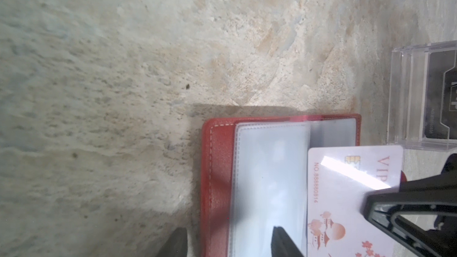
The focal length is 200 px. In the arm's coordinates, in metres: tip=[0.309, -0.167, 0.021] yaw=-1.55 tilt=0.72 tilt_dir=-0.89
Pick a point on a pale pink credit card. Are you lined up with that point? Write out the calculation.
Pale pink credit card: at (346, 171)
Spot straight below the gripper: (217, 227)
Offset right in the picture ≈ 0.094 m
Offset up in the picture ≈ 0.013 m
Picture right, in the arm's axes = (cos(yaw), sin(yaw)) = (cos(-1.55), sin(-1.55)) = (0.021, -1.000)
Picture up, in the arm's axes = (-sin(yaw), cos(yaw)) = (1.000, 0.021)
Move = offset right * picture right + offset up * picture up = 0.094 * (0.021, -1.000) + 0.013 * (1.000, 0.021) = (0.015, -0.094) m
Goal = tip + move = (0.309, -0.167) + (0.015, -0.094) = (0.324, -0.261) m
Length of the move = sqrt(0.015^2 + (-0.094)^2) = 0.095 m
Lined up (within 0.02 m)? 0.095 >= 0.02, so no
